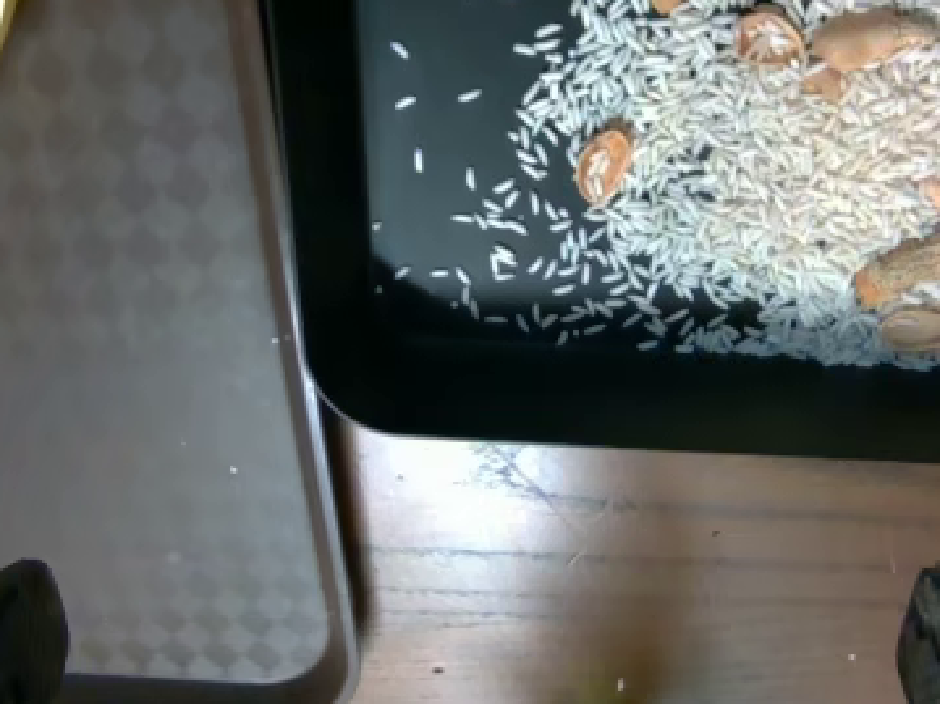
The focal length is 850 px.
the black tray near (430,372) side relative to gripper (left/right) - Left
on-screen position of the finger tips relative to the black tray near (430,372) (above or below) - Below
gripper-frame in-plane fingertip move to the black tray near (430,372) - Left 1 cm, down 5 cm
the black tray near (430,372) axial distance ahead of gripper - 15 cm
